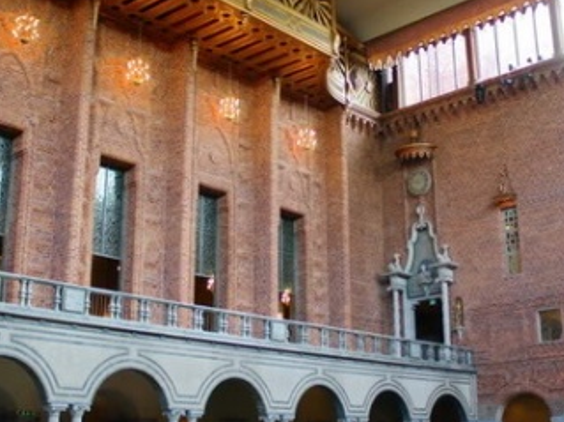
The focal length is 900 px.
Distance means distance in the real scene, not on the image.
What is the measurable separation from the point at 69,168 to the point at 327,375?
27.5 ft

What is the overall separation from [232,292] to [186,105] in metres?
5.29

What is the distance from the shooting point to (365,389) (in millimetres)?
24451

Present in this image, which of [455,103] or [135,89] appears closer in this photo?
[135,89]

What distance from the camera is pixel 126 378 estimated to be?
68.8 ft

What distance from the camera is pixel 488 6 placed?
28933 millimetres

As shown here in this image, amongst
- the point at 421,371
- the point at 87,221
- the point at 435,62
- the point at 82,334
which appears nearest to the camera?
the point at 82,334

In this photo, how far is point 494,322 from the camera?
2776 centimetres

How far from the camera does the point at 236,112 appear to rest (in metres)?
26.1

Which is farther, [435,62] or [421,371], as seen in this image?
[435,62]

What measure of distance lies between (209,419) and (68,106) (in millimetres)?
8928

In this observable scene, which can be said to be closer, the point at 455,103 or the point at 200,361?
the point at 200,361

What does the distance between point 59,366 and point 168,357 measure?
2789 millimetres

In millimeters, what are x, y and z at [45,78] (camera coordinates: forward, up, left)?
(21877, 3202, 5706)

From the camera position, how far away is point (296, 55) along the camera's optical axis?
26.4 metres

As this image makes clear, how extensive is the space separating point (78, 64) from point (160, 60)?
335cm

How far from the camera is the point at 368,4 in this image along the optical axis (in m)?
30.5

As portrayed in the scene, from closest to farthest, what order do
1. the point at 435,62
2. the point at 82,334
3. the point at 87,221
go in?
1. the point at 82,334
2. the point at 87,221
3. the point at 435,62

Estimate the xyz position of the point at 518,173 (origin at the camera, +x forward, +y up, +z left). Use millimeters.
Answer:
(27998, 1166, -7450)

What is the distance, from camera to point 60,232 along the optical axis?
21.0m

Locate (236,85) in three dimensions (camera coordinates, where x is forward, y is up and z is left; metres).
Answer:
(26.94, 3.76, 1.37)

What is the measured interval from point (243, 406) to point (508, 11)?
49.3ft

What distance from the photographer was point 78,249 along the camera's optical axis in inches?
829
